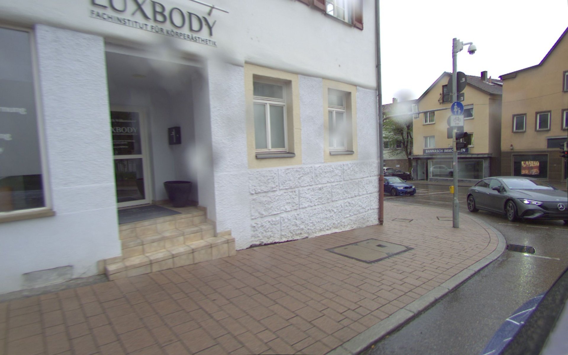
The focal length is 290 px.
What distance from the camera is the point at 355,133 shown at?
24.5 ft

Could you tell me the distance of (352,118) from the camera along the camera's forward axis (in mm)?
7403

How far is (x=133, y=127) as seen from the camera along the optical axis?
6037 millimetres

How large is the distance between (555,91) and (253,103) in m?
29.8

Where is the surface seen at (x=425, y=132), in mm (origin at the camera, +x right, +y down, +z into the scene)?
(17071, -4668, 34572)

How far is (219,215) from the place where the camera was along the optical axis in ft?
16.2

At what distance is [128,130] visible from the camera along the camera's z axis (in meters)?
6.02

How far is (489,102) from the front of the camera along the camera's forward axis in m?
28.4

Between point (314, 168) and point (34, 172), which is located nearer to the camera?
point (34, 172)

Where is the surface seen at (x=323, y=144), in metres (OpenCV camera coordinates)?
(0.99, -0.64, 6.68)

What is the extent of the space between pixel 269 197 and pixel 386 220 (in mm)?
5423

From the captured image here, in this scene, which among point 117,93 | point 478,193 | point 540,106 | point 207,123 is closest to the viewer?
point 207,123

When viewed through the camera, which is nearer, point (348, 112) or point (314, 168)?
point (314, 168)

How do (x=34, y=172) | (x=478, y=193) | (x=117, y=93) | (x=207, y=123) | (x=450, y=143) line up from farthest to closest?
1. (x=450, y=143)
2. (x=478, y=193)
3. (x=117, y=93)
4. (x=207, y=123)
5. (x=34, y=172)

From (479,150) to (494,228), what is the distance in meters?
25.8

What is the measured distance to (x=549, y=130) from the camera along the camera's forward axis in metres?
24.4

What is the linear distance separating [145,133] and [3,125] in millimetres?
3043

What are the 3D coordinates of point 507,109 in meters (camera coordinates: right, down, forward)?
(20.85, -5.67, 26.93)

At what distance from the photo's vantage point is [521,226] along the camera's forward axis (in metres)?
8.76

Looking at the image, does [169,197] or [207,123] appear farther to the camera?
[169,197]

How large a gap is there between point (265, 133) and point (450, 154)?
3160 centimetres

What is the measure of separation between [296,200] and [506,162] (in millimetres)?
29733

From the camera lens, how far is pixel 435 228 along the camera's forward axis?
7.91 meters
